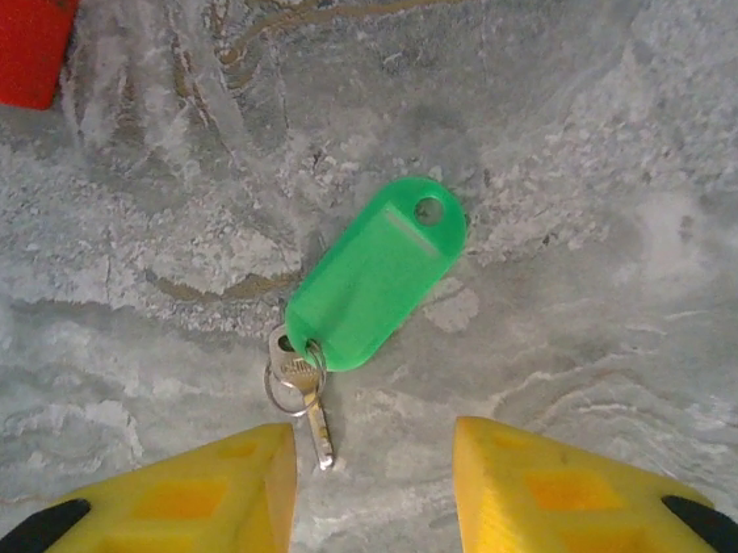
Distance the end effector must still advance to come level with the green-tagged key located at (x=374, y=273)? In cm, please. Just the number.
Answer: 2.8
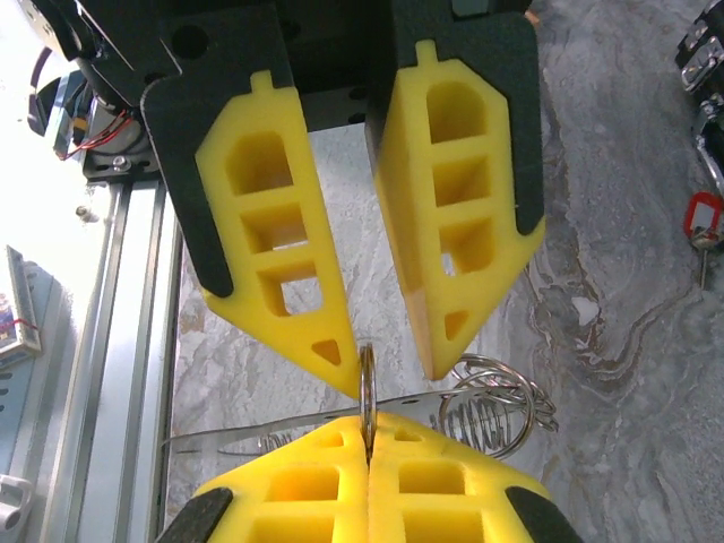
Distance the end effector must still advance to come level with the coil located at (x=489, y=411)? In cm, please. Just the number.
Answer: 15.1
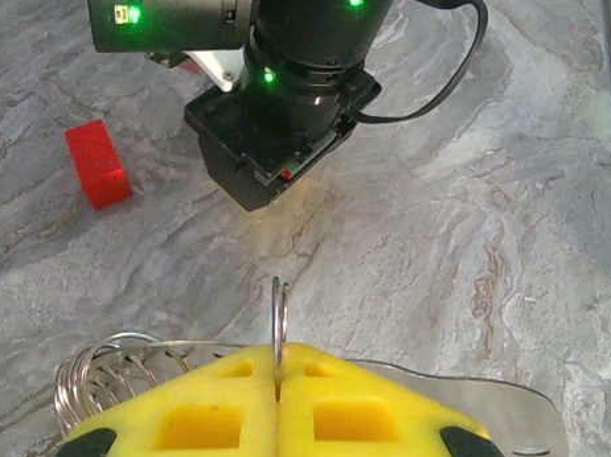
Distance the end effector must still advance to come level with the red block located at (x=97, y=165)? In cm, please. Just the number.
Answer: 25.9
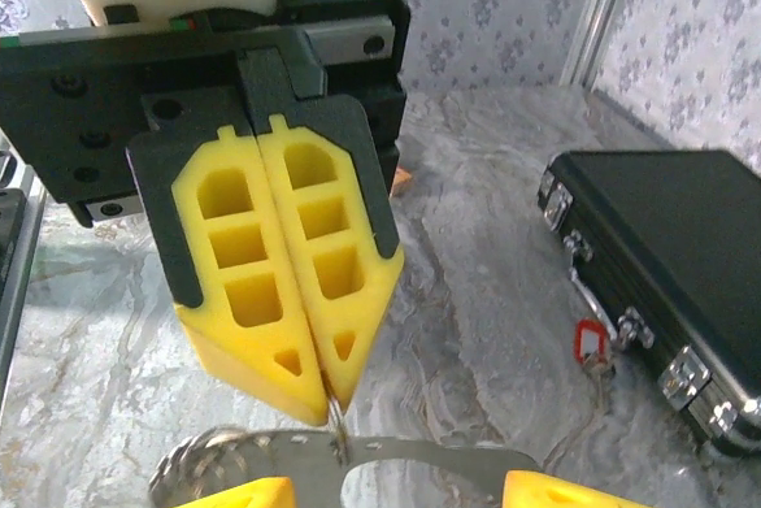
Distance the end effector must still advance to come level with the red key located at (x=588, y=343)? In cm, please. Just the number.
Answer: 27.7
